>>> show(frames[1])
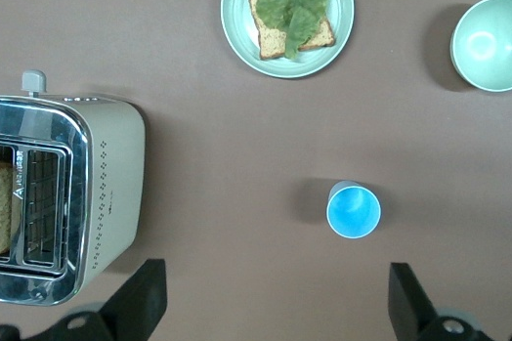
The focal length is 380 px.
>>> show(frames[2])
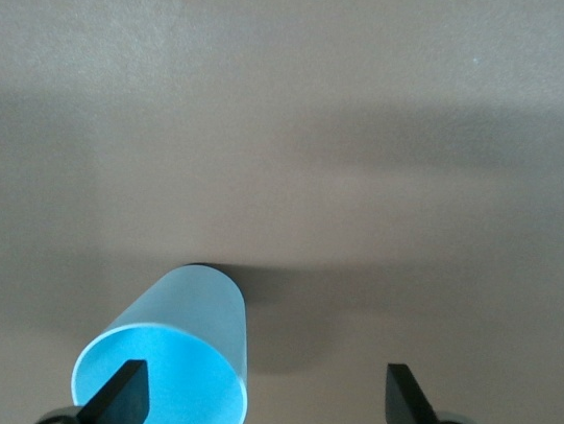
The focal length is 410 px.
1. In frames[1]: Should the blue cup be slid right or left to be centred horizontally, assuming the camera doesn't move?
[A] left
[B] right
[A]
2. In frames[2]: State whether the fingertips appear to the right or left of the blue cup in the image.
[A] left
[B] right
[B]
